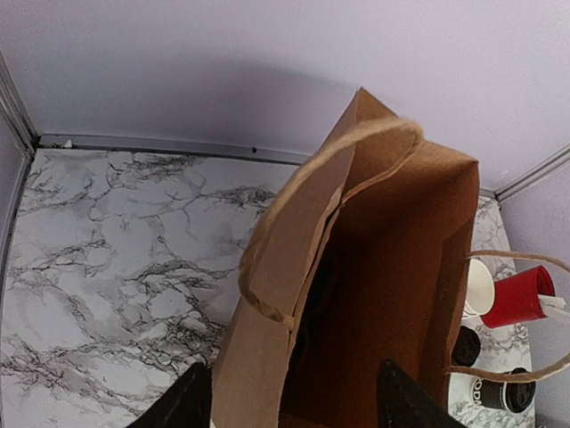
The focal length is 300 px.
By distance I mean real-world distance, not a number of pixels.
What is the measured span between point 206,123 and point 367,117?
35.0 centimetres

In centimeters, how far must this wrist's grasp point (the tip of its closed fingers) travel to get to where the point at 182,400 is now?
4.0

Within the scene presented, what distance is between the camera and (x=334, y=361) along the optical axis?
29.4 centimetres

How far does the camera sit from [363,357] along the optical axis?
24.9cm

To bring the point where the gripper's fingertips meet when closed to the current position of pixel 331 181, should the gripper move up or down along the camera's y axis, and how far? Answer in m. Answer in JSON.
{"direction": "up", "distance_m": 0.074}

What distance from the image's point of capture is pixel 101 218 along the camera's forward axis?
38.8 centimetres

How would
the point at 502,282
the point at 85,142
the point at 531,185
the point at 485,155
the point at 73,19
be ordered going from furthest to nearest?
1. the point at 531,185
2. the point at 485,155
3. the point at 502,282
4. the point at 85,142
5. the point at 73,19

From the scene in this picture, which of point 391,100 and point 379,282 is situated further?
point 391,100

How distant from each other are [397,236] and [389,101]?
0.879 ft

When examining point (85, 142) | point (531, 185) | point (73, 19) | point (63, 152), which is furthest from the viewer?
point (531, 185)

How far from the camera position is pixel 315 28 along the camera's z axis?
32.3 cm

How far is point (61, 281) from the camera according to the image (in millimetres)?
335

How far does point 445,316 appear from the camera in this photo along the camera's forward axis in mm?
174

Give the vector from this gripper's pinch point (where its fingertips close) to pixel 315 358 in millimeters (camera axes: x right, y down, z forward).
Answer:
(30, 114, 245)

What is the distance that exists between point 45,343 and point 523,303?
810 millimetres

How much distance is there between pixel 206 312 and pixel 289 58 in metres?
0.364

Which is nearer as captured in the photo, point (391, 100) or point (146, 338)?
point (146, 338)

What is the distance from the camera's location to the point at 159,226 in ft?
1.368

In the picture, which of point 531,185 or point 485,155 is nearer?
point 485,155

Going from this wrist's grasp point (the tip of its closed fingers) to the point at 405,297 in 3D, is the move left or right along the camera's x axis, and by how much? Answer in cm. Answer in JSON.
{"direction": "right", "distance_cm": 9.6}

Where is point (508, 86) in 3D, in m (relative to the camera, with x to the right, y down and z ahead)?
(0.383, -0.235, 0.397)

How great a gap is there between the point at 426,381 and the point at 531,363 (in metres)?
0.748

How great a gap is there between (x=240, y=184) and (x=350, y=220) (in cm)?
22.5

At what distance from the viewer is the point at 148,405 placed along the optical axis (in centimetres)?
31.4

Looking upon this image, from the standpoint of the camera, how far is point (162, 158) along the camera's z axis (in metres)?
0.460

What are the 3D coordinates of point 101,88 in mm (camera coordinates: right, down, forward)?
(-281, -196, 360)

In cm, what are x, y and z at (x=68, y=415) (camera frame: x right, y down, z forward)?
(-29.7, 26.1, 26.6)
